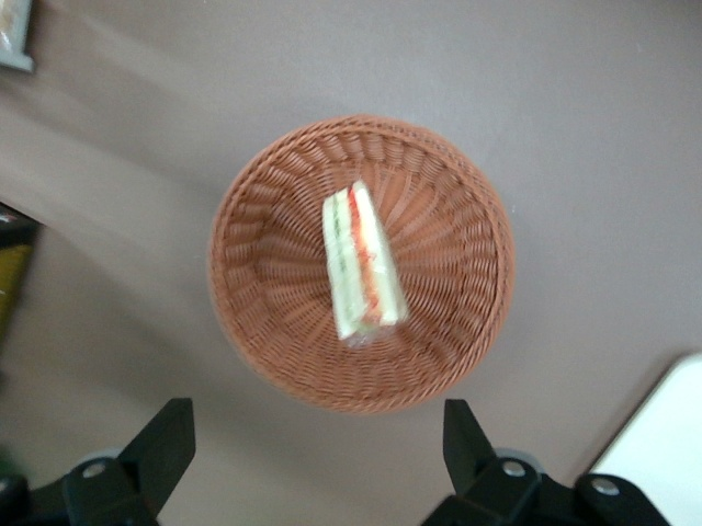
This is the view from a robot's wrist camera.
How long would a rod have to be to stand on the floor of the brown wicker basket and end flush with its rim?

45 mm.

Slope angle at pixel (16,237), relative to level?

88°.

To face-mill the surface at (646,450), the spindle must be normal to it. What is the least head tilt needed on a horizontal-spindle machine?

88°.

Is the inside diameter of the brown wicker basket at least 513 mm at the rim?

No.

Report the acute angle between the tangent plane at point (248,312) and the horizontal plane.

53°.

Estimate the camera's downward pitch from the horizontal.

76°.

